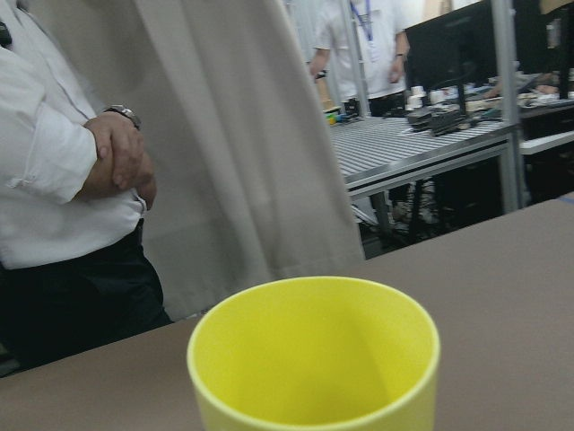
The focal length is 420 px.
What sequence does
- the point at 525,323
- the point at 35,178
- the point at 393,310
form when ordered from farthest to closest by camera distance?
the point at 35,178 → the point at 525,323 → the point at 393,310

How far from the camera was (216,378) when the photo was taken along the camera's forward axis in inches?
5.66

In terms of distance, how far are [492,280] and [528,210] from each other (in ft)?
0.612

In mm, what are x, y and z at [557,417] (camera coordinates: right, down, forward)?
(175, 130, 267)

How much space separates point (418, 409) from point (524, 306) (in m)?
0.330

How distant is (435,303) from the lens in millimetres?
431

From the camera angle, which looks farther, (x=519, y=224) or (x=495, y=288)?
(x=519, y=224)

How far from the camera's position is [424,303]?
438mm

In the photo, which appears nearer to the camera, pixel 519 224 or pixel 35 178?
pixel 35 178

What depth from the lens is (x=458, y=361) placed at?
1.132ft

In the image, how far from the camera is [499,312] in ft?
1.266

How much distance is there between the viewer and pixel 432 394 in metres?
0.114

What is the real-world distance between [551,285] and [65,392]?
0.532 m

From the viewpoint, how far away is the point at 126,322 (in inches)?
26.99

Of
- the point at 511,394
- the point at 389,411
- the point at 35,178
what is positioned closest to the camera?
the point at 389,411

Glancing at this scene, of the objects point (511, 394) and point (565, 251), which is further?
point (565, 251)

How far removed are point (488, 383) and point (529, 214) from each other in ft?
1.059

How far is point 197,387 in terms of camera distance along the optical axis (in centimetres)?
11.4

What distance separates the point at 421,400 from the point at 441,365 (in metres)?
0.265

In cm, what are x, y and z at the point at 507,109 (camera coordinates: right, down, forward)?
(57.1, -28.0, 107.7)

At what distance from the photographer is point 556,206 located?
54.9 cm

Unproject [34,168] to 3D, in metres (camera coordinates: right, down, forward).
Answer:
(-0.285, -0.055, 0.469)
